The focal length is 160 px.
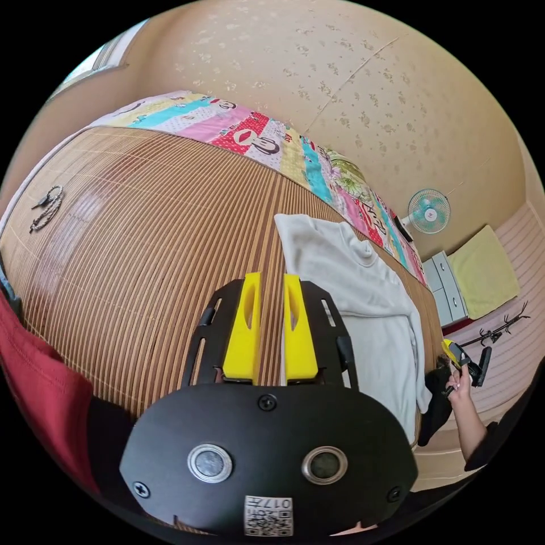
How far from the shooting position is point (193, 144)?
308 millimetres

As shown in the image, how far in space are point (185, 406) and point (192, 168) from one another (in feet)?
1.284

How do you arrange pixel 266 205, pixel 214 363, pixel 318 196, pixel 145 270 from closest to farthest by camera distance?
pixel 214 363, pixel 145 270, pixel 266 205, pixel 318 196

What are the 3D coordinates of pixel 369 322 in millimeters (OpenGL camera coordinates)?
(232, -110, -346)

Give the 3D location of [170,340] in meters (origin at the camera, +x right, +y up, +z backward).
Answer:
(-0.121, -0.072, -0.152)

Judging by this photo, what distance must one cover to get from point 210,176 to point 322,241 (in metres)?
0.276

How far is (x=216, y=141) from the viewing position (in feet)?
1.186

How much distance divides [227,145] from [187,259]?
1.376ft

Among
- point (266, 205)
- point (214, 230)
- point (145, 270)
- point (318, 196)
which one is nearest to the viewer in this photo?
point (145, 270)

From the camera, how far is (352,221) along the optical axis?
59.2 cm

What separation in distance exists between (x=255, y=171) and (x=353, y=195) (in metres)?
0.668

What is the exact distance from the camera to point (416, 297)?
2.167 feet

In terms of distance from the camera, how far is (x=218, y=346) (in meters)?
0.071

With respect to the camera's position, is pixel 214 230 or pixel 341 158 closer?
pixel 214 230

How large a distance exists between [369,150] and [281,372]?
1466 mm

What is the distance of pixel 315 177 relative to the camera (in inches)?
23.91

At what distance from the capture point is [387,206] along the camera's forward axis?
1216 mm

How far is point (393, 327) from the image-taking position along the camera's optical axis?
38.6 centimetres

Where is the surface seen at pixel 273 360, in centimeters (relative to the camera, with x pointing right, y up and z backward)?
(-0.4, -11.1, -20.1)

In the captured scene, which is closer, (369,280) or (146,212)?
(146,212)

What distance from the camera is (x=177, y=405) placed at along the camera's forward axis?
0.041 metres

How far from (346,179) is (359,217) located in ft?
0.996

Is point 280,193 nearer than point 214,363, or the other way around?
point 214,363
